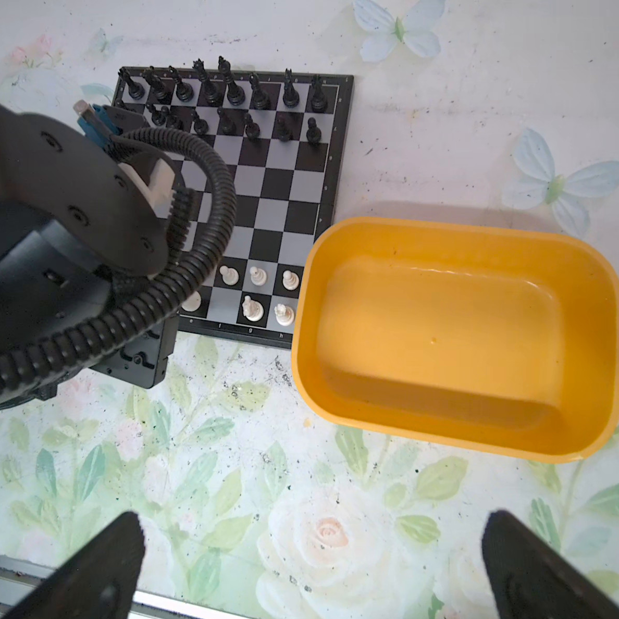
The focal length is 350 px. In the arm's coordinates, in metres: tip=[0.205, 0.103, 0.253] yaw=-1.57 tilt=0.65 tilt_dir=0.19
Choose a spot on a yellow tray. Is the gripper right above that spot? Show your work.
Yellow tray: pixel (460, 342)
Where the gripper would land: (348, 431)
Offset right in the picture ≈ 0.108 m
Offset up in the picture ≈ 0.078 m
Picture right, in the arm's axes = (cos(yaw), sin(yaw)) = (cos(-1.57), sin(-1.57)) = (0.001, -1.000)
Picture up, in the arm's axes = (-sin(yaw), cos(yaw)) = (1.000, 0.001)
Move = offset right * picture right + offset up * picture up = 0.108 * (0.001, -1.000) + 0.078 * (1.000, 0.001) = (0.078, -0.108) m
New position = tip + move = (0.205, 0.103) + (0.078, -0.108) = (0.283, -0.005) m
Length of the move = sqrt(0.078^2 + (-0.108)^2) = 0.133 m
Lined up (within 0.02 m)? 0.133 >= 0.02, so no
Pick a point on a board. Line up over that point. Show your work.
Board: pixel (286, 174)
Where the gripper would land: (348, 431)
Offset right in the picture ≈ -0.058 m
Offset up in the picture ≈ 0.247 m
Picture right, in the arm's axes = (cos(yaw), sin(yaw)) = (cos(-1.57), sin(-1.57)) = (0.001, -1.000)
Picture up, in the arm's axes = (-sin(yaw), cos(yaw)) = (1.000, 0.001)
Move = offset right * picture right + offset up * picture up = -0.058 * (0.001, -1.000) + 0.247 * (1.000, 0.001) = (0.247, 0.058) m
New position = tip + move = (0.205, 0.103) + (0.247, 0.058) = (0.452, 0.161) m
Length of the move = sqrt(0.247^2 + 0.058^2) = 0.254 m
Lined up before the move (within 0.02 m)? 0.254 >= 0.02, so no
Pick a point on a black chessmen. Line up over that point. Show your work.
Black chessmen: pixel (289, 96)
Where the gripper would land: (348, 431)
Offset right in the picture ≈ -0.053 m
Offset up in the picture ≈ 0.327 m
Picture right, in the arm's axes = (cos(yaw), sin(yaw)) = (cos(-1.57), sin(-1.57)) = (0.001, -1.000)
Picture up, in the arm's axes = (-sin(yaw), cos(yaw)) = (1.000, 0.001)
Move = offset right * picture right + offset up * picture up = -0.053 * (0.001, -1.000) + 0.327 * (1.000, 0.001) = (0.327, 0.053) m
New position = tip + move = (0.205, 0.103) + (0.327, 0.053) = (0.532, 0.156) m
Length of the move = sqrt(0.327^2 + 0.053^2) = 0.331 m
Lined up before the move (within 0.02 m)? 0.331 >= 0.02, so no
